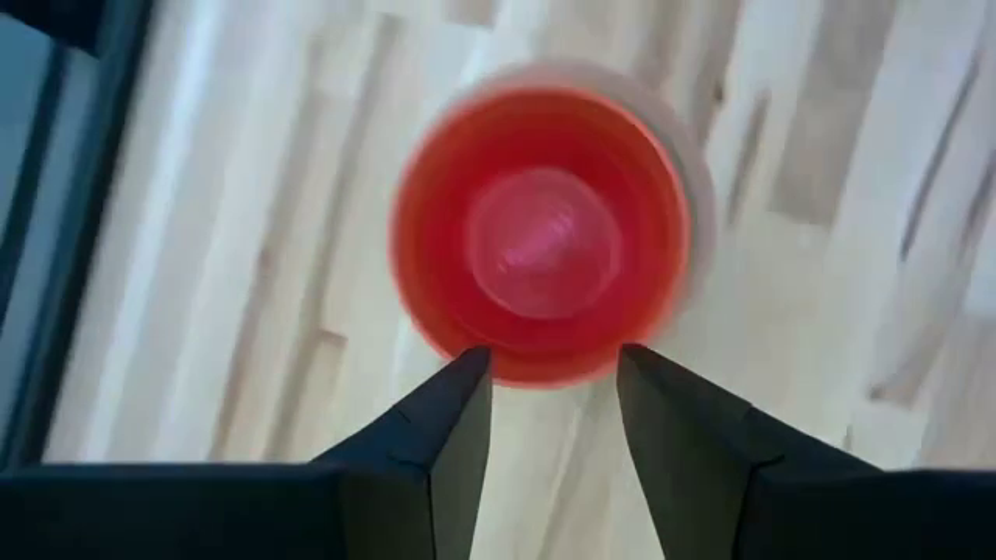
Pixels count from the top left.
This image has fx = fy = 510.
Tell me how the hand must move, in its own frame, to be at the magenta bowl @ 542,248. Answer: right by 1.3 centimetres, then down by 2.8 centimetres, then forward by 20.1 centimetres
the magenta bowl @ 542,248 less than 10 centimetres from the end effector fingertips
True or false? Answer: false
